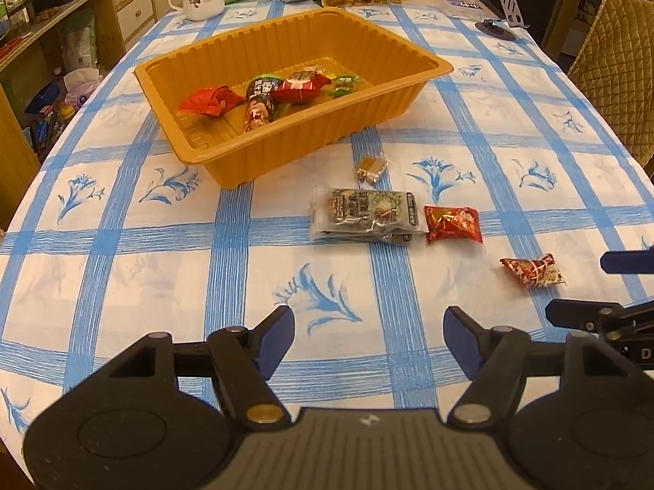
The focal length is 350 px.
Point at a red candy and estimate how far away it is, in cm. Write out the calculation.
Pixel: (445, 222)
Edge pixels: (453, 208), (453, 238)
Span in pixels = 238 - 208 = 30 px
Real span ≈ 2.4 cm
Depth = focal length × real span / span in pixels = 350 × 2.4 / 30 = 28.0 cm
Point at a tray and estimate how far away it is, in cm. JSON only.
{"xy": [335, 38], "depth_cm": 41.6}
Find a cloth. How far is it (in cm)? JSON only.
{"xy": [124, 241], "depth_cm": 23.8}
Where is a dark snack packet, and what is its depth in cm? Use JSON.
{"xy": [535, 274], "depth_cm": 24.7}
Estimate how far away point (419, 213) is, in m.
0.263
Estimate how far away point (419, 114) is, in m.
0.375
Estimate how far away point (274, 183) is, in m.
0.291
